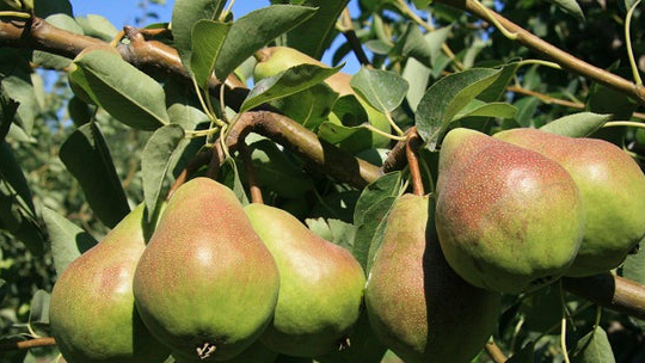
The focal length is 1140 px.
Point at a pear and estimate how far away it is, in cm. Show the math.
Pixel: (206, 276)
Endpoints: (198, 178), (210, 357)
Size in the image = sqrt((210 - 198)^2 + (357 - 178)^2) = 179 px
Physical size ≈ 8.7 cm
Distance = focal length * physical size / size in the image = 1140 * 8.7 / 179 = 55.4 cm
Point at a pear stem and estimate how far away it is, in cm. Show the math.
Pixel: (413, 160)
Endpoints: (410, 128), (418, 195)
Size in the image = sqrt((418 - 410)^2 + (195 - 128)^2) = 67 px
Physical size ≈ 3.8 cm
Distance = focal length * physical size / size in the image = 1140 * 3.8 / 67 = 64.7 cm
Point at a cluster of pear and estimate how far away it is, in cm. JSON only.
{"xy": [318, 287], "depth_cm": 57.6}
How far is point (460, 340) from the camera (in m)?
0.573
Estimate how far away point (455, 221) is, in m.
0.546
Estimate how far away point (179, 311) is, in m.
0.540
